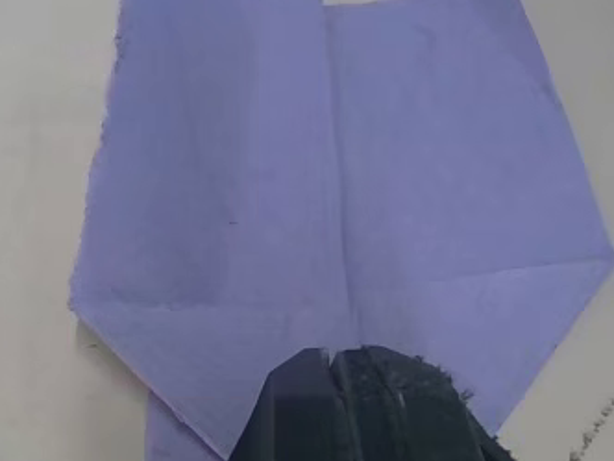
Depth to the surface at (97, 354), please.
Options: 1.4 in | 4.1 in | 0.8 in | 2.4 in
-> 4.1 in
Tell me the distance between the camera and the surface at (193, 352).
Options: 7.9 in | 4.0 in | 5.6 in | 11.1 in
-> 4.0 in
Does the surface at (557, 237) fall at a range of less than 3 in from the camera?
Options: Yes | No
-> No
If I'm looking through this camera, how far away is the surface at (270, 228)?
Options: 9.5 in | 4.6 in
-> 4.6 in
